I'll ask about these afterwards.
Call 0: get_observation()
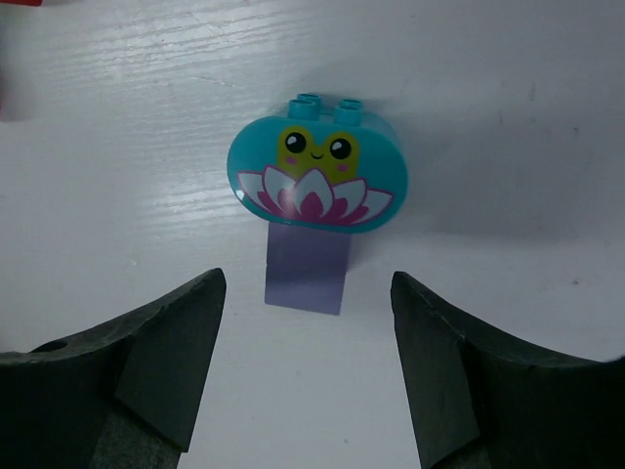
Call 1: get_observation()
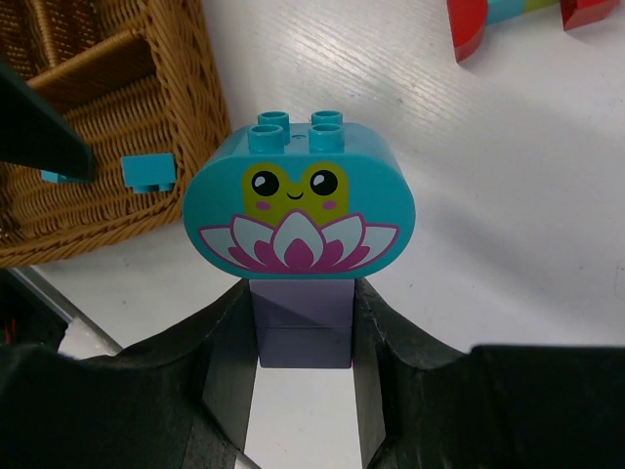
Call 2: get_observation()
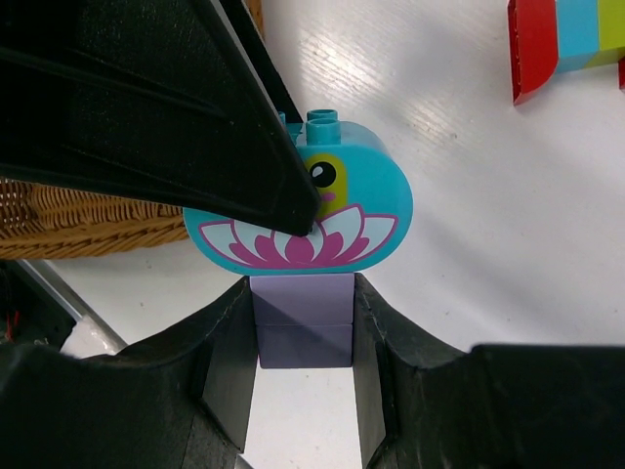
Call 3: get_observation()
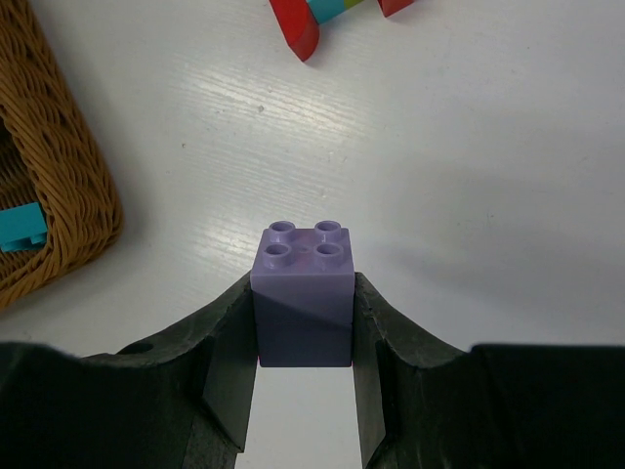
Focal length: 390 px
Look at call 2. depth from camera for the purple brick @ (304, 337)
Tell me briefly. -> That's 125mm.
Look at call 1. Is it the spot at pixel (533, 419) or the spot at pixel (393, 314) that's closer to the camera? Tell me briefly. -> I'd say the spot at pixel (533, 419).
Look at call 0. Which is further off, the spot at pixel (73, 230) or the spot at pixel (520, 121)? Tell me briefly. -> Looks like the spot at pixel (73, 230).
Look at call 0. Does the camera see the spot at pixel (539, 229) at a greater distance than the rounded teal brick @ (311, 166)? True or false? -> true
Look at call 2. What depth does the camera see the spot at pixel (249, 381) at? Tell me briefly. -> Estimated at 117mm.
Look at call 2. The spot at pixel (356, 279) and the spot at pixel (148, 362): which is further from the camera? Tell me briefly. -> The more distant is the spot at pixel (356, 279).
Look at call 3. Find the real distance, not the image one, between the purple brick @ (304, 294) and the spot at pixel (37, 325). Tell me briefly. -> ~319mm
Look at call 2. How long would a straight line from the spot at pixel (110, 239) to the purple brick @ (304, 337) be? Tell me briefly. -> That's roughly 224mm.
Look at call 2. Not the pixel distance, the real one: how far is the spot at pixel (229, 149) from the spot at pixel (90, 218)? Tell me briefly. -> Estimated: 331mm.
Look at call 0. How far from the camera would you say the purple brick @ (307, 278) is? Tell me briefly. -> I'd say 151mm.
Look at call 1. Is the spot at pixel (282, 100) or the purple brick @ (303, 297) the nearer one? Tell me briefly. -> The purple brick @ (303, 297).
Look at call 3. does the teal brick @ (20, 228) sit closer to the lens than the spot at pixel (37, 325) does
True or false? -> true
